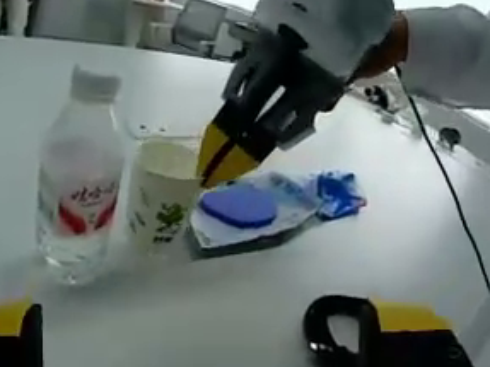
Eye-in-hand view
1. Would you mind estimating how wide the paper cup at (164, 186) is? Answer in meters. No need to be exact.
0.06 meters
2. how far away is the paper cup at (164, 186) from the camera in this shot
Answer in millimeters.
275 millimeters
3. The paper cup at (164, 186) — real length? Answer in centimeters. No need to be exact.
9 centimeters
